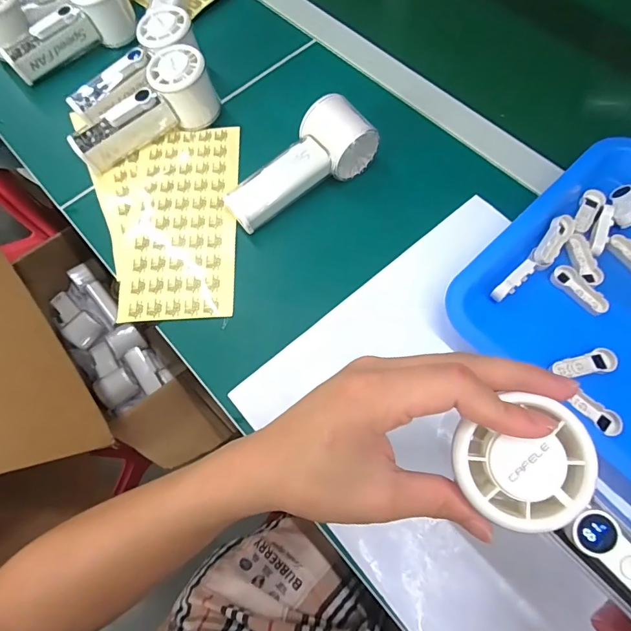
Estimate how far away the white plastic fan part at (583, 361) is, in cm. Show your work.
Edge pixels: (549, 368), (617, 357)
Physical size ≈ 5.4 cm
Size in the image = √((617 - 549)² + (368 - 357)²) = 69 px
Focal length ≈ 420 px
Distance = focal length × physical size / size in the image = 420 × 5.4 / 69 = 32.9 cm
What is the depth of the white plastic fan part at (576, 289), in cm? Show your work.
Edge pixels: (554, 269), (607, 311)
Physical size ≈ 5.7 cm
Size in the image = √((607 - 554)² + (311 - 269)²) = 68 px
Distance = focal length × physical size / size in the image = 420 × 5.7 / 68 = 35.2 cm
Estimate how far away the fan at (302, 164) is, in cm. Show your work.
Edge pixels: (244, 230), (361, 113)
Physical size ≈ 15.8 cm
Size in the image = √((361 - 244)² + (230 - 113)²) = 165 px
Distance = focal length × physical size / size in the image = 420 × 15.8 / 165 = 40.2 cm
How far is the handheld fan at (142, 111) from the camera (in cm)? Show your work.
Edge pixels: (67, 141), (210, 78)
Physical size ≈ 15.6 cm
Size in the image = √((210 - 67)² + (141 - 78)²) = 156 px
Distance = focal length × physical size / size in the image = 420 × 15.6 / 156 = 42.0 cm
